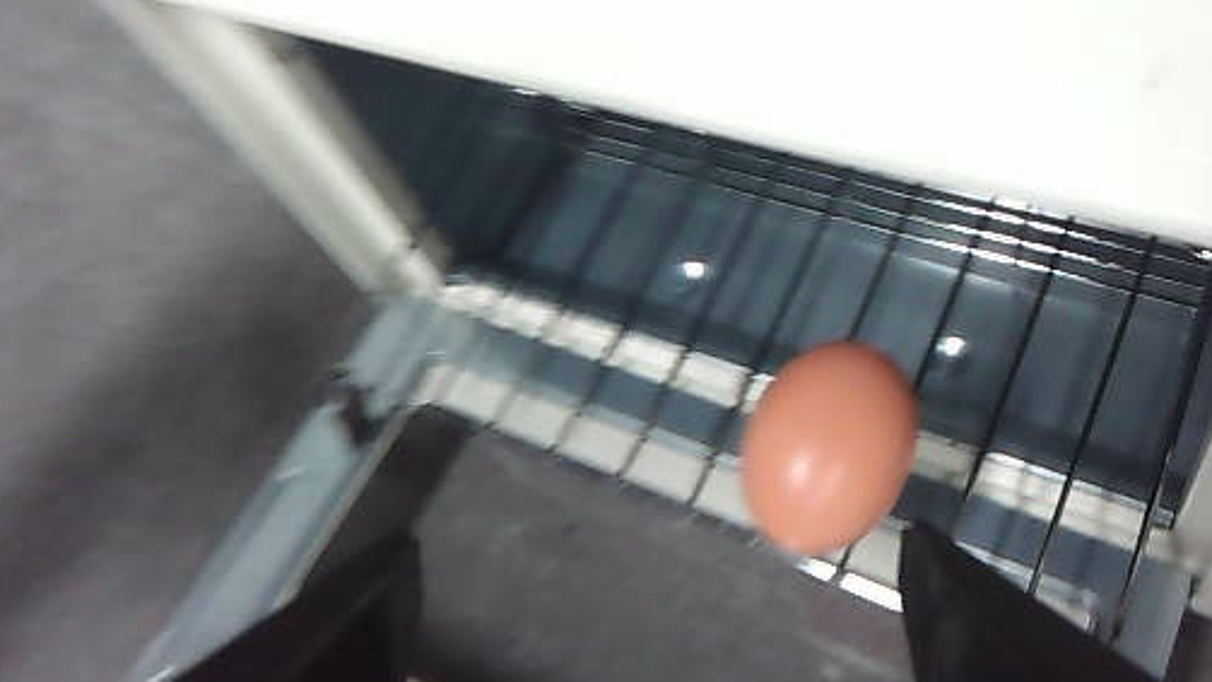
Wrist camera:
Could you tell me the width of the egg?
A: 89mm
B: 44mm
B
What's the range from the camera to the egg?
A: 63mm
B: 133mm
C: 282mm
C
